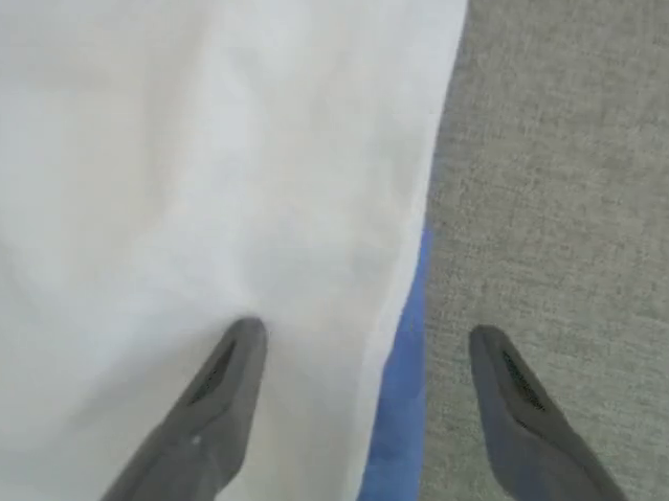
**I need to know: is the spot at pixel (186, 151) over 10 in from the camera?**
Nope

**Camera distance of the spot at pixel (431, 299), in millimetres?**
113 mm, roughly.

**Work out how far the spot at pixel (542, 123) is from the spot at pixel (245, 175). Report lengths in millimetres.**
Approximately 67 mm.

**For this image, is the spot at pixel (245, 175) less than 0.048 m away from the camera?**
Nope

